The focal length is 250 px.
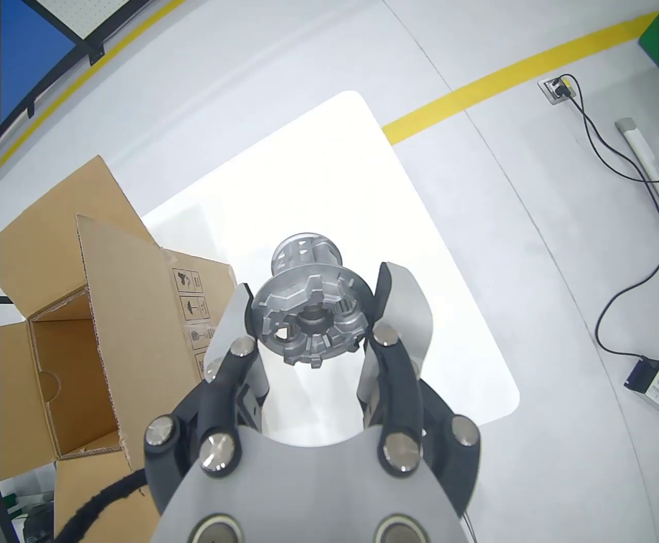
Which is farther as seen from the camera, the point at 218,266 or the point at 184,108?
the point at 184,108

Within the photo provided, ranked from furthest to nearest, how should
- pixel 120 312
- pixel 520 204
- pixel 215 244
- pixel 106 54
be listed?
pixel 106 54
pixel 520 204
pixel 215 244
pixel 120 312

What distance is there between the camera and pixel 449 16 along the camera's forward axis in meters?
1.064

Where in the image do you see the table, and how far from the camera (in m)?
[453,319], 0.370 m

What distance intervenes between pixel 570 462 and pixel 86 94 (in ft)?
10.825

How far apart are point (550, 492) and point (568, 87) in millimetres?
1552

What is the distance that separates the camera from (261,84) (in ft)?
4.128

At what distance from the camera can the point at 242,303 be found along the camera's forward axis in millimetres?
111

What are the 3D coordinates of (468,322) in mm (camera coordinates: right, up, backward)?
(217, -81, -364)

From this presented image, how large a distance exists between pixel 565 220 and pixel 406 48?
1.026m

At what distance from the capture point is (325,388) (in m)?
0.407

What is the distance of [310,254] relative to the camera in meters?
0.123

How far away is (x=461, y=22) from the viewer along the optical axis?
104.6 centimetres

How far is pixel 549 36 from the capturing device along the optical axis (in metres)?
0.940

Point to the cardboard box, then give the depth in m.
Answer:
(99, 248), 0.210 m

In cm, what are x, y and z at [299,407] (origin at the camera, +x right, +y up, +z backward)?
(-3.9, -23.3, -41.4)

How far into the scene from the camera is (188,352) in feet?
0.917

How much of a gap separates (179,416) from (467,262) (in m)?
1.047
